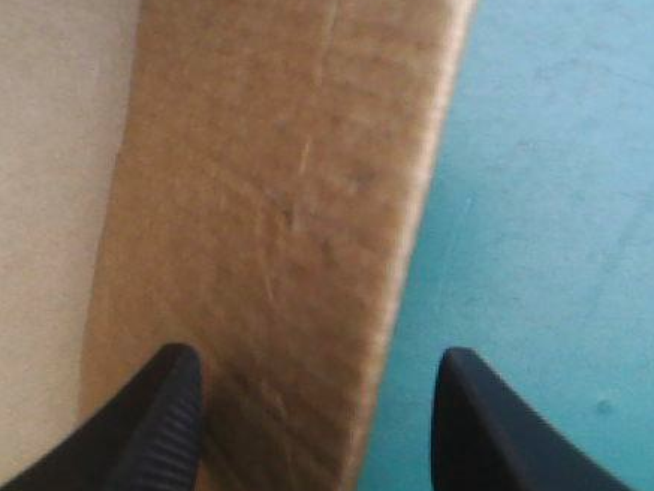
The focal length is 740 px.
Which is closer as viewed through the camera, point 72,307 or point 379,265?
point 379,265

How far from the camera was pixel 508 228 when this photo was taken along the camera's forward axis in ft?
0.661

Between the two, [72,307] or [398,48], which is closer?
[398,48]

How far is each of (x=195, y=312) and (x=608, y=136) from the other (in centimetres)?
12.1

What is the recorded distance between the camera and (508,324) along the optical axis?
0.207 metres

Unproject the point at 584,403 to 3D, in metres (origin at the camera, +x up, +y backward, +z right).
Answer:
(-0.043, -0.210, 0.071)

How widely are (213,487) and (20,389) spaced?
9.7cm

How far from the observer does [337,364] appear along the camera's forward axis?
0.097 meters

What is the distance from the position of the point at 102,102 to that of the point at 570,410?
151 mm

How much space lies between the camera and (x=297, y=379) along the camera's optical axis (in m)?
0.106

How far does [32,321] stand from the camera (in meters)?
0.197

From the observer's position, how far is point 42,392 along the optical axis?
0.661 feet

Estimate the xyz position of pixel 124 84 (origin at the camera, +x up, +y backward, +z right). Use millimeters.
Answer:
(40, -182, -51)

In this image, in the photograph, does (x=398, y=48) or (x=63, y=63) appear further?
(x=63, y=63)

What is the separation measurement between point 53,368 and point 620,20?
17.5 cm

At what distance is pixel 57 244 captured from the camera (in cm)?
19.2

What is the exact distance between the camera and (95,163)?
0.614 ft

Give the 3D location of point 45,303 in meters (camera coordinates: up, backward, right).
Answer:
(-0.015, -0.196, -0.074)

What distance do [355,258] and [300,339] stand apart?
0.68 inches

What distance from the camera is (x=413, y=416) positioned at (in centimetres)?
21.3
